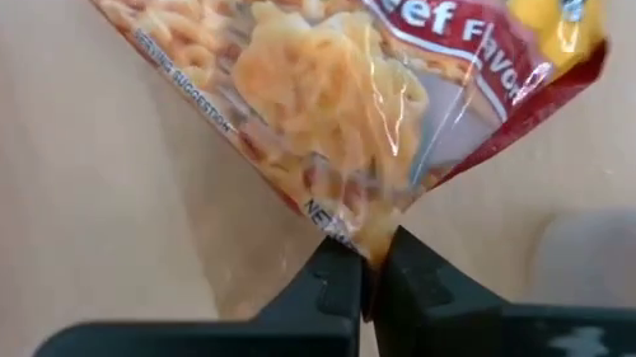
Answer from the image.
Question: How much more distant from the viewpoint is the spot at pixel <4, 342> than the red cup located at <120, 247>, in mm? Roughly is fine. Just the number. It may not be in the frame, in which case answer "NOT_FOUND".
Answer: NOT_FOUND

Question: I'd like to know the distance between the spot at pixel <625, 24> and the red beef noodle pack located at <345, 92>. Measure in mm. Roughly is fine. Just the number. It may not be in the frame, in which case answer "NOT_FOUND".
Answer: 132

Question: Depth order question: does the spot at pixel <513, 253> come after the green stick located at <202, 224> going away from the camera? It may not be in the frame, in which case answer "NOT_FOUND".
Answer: NOT_FOUND

